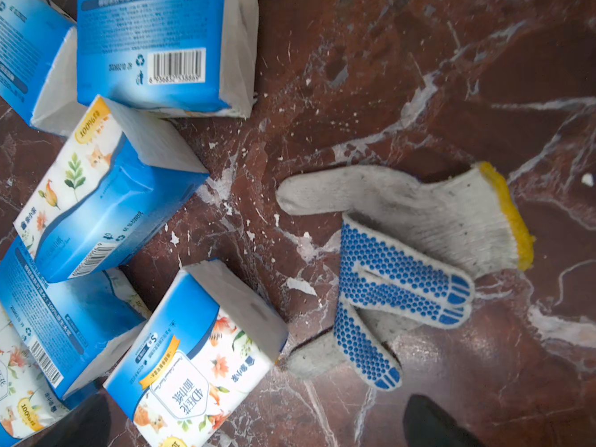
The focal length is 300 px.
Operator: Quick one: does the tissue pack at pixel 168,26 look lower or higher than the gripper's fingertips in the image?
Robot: Higher.
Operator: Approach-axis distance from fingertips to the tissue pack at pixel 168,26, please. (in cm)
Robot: 18.2 centimeters.
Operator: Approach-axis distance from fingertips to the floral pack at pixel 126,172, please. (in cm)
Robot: 14.1 centimeters.
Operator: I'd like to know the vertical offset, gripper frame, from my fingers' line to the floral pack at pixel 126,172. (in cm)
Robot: 3.2 centimeters up.
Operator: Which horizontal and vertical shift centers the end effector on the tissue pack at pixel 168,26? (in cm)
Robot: 6.2 centimeters left, 11.6 centimeters up.
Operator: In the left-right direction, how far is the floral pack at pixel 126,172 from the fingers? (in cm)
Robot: 9.1 centimeters left.
